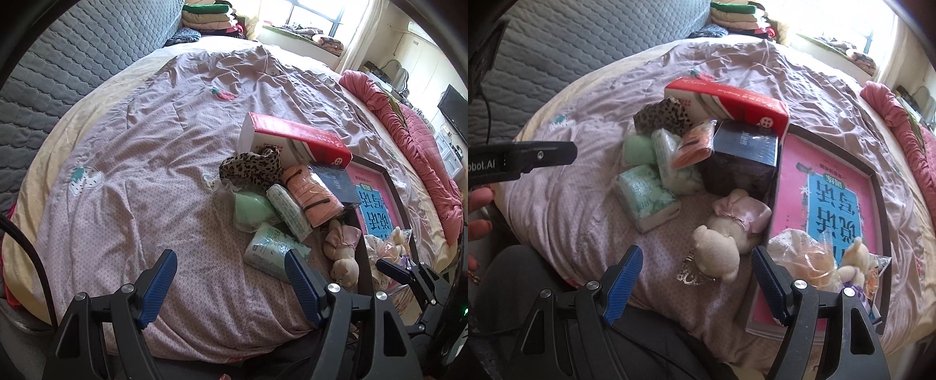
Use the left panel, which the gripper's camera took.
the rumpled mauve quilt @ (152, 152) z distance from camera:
0.265 meters
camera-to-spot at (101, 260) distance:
0.166 meters
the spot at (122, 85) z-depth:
0.368 meters
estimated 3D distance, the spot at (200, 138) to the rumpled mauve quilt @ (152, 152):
0.087 meters
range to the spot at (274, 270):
0.194 meters
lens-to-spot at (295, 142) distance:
0.228 meters
